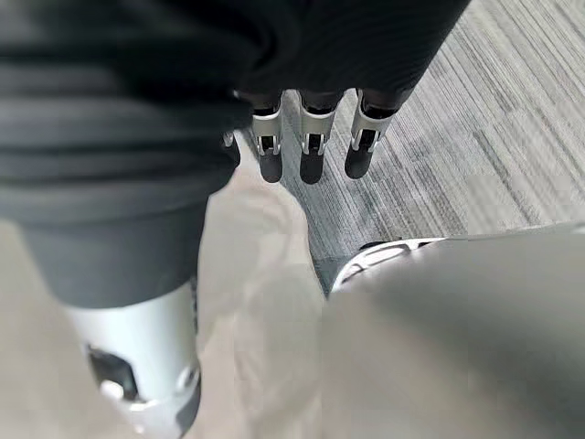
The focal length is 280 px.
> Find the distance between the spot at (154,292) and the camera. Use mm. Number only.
61
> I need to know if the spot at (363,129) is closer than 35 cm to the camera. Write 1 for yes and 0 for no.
1
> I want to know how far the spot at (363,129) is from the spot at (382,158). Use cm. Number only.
42.9
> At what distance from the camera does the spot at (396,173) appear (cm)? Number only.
53.0
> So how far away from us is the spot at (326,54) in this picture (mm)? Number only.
65
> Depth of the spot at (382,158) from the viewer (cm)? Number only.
53.7
